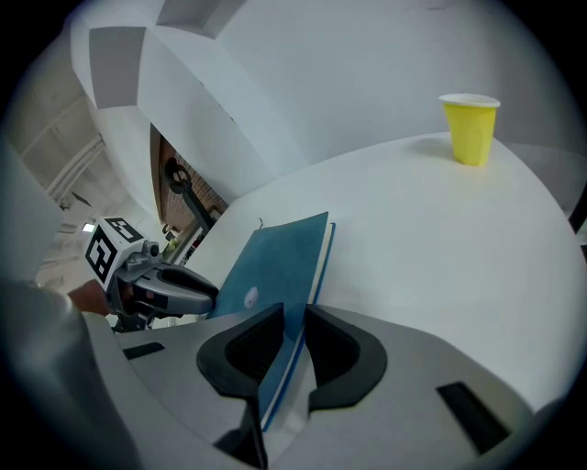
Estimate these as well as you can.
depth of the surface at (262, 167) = 39 cm.
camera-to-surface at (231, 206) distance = 54 cm.
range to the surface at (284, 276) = 13 cm.
